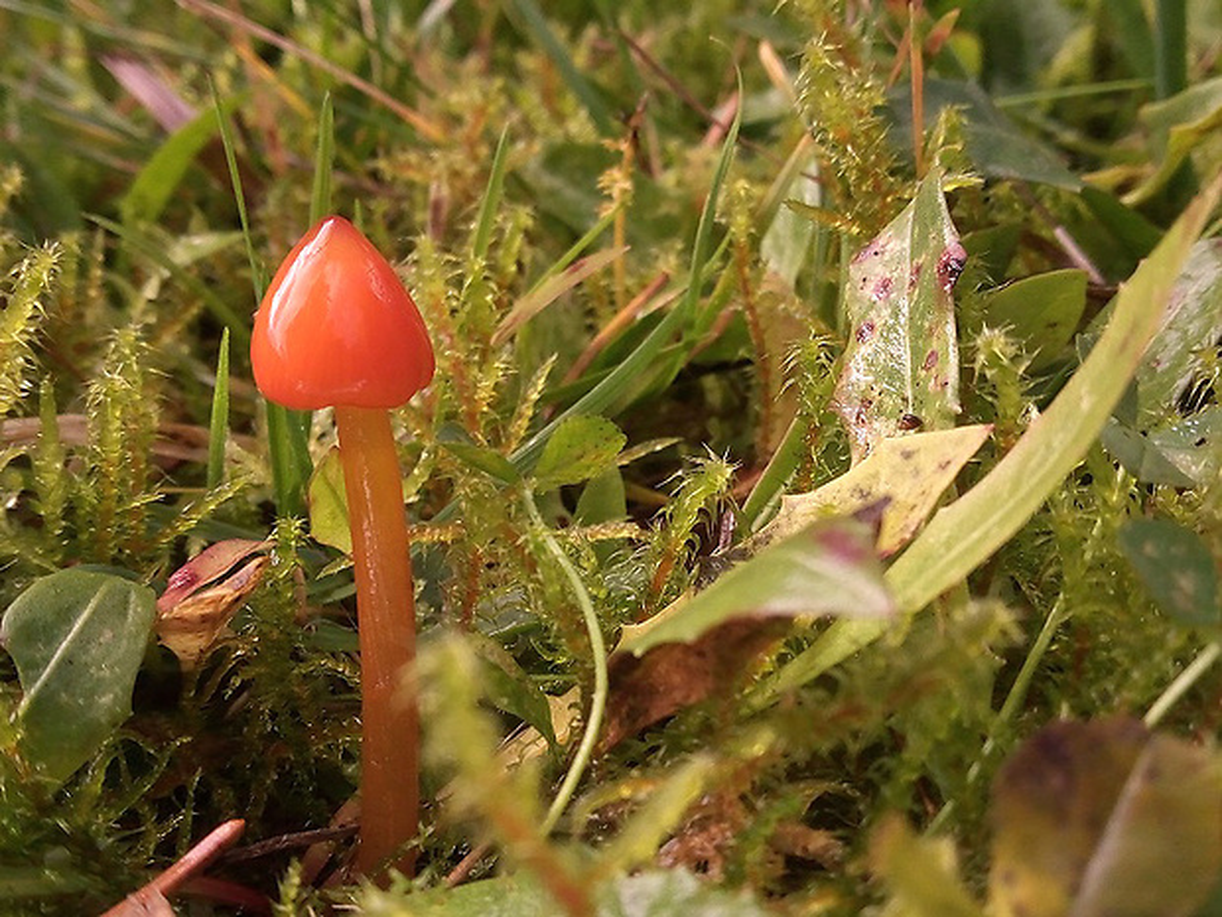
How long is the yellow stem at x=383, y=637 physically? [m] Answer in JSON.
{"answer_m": 0.040}

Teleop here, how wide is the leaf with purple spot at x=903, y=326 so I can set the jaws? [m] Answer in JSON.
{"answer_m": 0.010}

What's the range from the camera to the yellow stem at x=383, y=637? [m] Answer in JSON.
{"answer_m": 0.164}

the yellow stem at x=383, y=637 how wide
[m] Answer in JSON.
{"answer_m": 0.004}

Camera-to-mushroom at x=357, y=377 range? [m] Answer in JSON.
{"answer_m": 0.152}

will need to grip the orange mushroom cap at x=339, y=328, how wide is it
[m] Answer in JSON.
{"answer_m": 0.015}

